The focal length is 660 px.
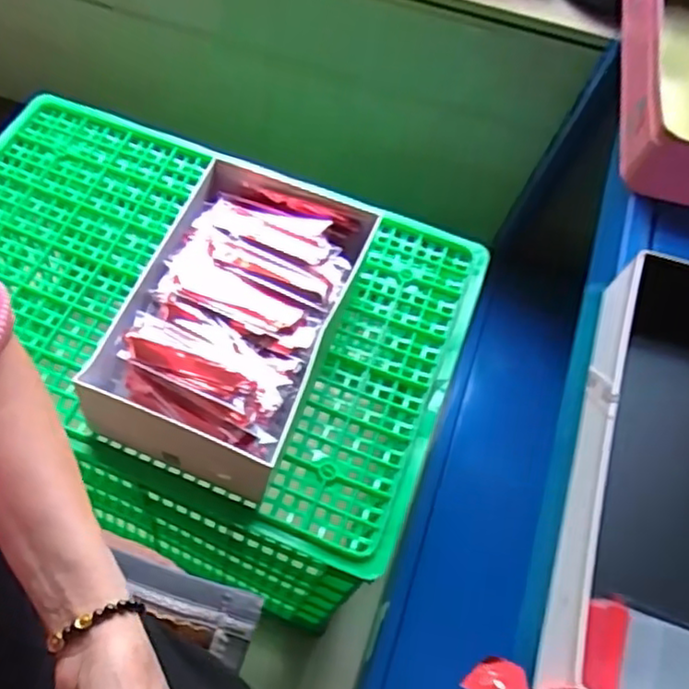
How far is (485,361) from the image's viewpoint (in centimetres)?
124.3

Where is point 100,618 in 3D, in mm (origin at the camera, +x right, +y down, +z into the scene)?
(-127, 143, 321)

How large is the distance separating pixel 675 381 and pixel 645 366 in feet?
0.076

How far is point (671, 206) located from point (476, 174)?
2.147 ft

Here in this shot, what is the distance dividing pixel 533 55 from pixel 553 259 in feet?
1.022

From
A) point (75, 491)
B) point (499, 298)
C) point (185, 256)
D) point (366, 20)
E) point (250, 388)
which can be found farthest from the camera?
point (499, 298)

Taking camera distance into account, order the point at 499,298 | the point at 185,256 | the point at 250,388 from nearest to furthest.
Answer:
the point at 250,388, the point at 185,256, the point at 499,298

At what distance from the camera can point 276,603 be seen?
92.0 centimetres

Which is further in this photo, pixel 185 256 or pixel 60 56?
pixel 60 56

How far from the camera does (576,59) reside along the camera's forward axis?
3.372ft

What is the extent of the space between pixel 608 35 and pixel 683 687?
86.0 cm

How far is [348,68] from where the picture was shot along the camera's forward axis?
116.2 centimetres

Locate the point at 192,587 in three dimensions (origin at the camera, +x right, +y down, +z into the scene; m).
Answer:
(-0.126, 0.201, 0.523)

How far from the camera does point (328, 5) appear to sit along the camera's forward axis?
1.074 m

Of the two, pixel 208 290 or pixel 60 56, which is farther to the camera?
pixel 60 56

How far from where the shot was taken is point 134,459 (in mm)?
659

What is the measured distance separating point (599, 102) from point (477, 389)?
0.480 m

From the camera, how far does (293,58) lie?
1.203 meters

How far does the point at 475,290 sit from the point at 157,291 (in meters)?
0.409

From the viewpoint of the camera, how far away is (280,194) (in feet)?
2.457

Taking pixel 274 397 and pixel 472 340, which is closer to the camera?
pixel 274 397

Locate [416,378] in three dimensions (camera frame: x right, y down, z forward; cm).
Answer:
(7.5, 4.1, 77.5)

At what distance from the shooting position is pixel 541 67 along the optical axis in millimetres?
1047
